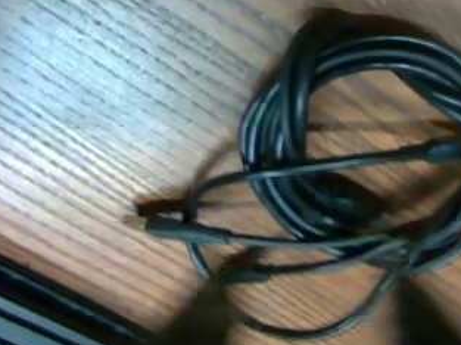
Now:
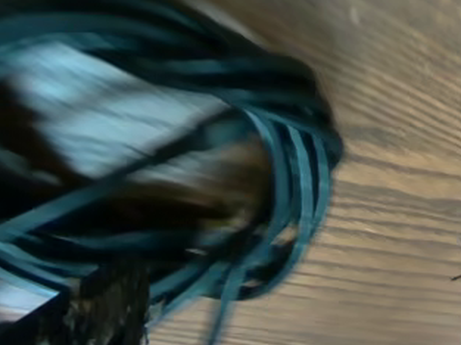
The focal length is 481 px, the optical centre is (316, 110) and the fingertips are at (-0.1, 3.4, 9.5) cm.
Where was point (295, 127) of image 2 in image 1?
out of view
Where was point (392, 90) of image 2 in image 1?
out of view
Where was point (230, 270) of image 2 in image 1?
[411, 244]
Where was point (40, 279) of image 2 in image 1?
[281, 210]
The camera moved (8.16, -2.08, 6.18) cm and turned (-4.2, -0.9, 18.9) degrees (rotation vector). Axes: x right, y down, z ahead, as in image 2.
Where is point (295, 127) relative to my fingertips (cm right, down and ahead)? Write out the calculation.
Match in image 1: out of view, so can't triangulate
Depth ≈ 12.7 cm
Right of the camera = (x - centre x) · depth / focal length = (295 - 316) · 12.7 / 481 = -0.6 cm
Down from the camera = (y - centre y) · depth / focal length = (127 - 110) · 12.7 / 481 = 0.4 cm
Offset = (right, down, depth) - fingertips = (-0.6, 0.4, 12.7) - (-0.1, 3.4, 9.5) = (-0.5, -3.0, 3.2) cm
If I closed now, would that point be between the fingertips? no
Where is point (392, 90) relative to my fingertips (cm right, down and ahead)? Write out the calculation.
Match in image 1: out of view, so can't triangulate
Depth ≈ 15.7 cm
Right of the camera = (x - centre x) · depth / focal length = (392 - 316) · 15.7 / 481 = 2.5 cm
Down from the camera = (y - centre y) · depth / focal length = (90 - 110) · 15.7 / 481 = -0.7 cm
Offset = (right, down, depth) - fingertips = (2.5, -0.7, 15.7) - (-0.1, 3.4, 9.5) = (2.6, -4.1, 6.2) cm
If I closed now, would that point be between the fingertips? no
